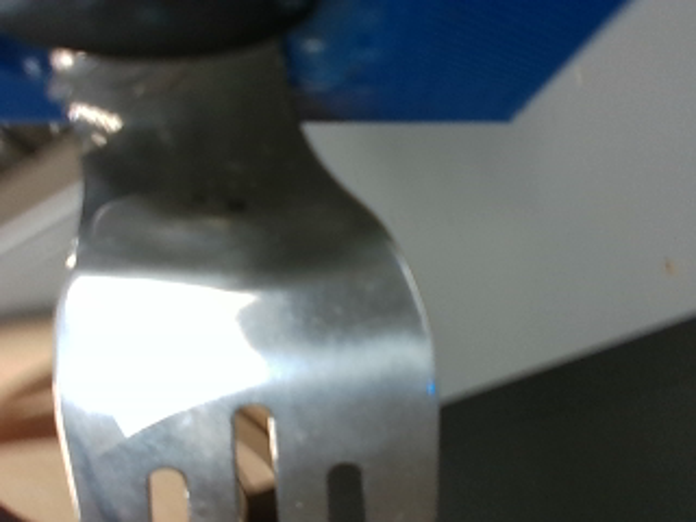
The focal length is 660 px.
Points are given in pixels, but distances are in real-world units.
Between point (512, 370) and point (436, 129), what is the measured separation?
141 mm

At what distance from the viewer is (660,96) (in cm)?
19.1

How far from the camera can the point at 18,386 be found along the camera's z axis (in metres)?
0.237

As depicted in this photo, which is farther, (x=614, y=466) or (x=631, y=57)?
(x=614, y=466)

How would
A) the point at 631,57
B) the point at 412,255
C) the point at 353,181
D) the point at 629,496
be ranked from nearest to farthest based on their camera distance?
the point at 631,57 → the point at 353,181 → the point at 412,255 → the point at 629,496

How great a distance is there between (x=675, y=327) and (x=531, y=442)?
0.120 meters

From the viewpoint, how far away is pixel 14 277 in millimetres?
226

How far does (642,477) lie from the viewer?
0.389 metres

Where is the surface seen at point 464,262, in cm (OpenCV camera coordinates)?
(3.8, 0.1, 23.7)

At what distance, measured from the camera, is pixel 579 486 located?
0.402 meters

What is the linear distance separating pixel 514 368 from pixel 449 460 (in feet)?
0.601

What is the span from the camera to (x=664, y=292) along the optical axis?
0.258 metres

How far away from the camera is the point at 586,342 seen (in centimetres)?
28.1

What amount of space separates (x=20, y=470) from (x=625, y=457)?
32.9cm

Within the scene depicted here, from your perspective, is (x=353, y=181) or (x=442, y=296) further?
(x=442, y=296)

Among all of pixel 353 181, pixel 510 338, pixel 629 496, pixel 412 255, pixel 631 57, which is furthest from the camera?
pixel 629 496

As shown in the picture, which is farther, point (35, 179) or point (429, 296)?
point (429, 296)

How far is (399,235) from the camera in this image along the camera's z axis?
224 millimetres

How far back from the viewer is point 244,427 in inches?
10.33

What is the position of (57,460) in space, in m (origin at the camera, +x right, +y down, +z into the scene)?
(-0.096, 0.064, 0.214)

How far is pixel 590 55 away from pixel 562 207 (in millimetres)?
56

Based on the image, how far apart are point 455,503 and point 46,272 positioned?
1.009 feet

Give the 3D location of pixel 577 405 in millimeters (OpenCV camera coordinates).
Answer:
(142, 96, 434)
